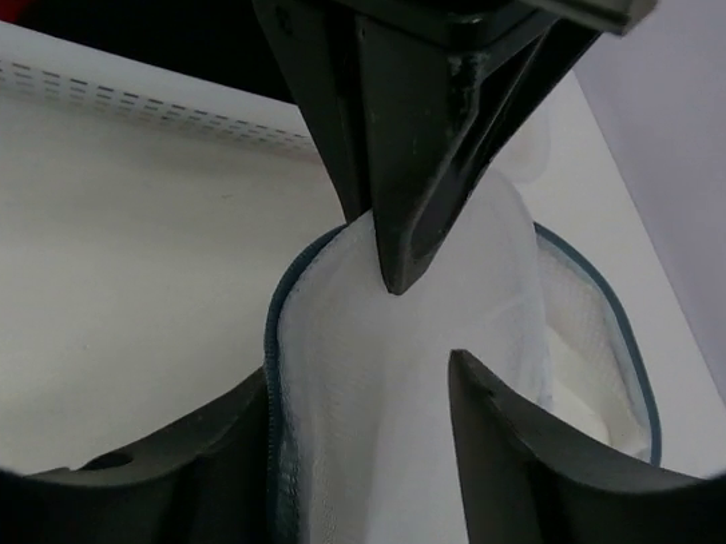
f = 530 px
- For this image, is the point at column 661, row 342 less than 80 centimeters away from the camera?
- Yep.
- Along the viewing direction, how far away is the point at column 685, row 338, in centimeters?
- Roughly 56.9 centimeters from the viewpoint.
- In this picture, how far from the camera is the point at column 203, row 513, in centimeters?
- About 6.8 centimeters from the camera.
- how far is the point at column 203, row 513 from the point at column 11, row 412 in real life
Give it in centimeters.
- It's about 23.4 centimeters.
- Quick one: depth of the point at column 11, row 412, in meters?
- That's 0.249 meters.
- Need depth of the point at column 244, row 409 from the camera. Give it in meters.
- About 0.097 meters.
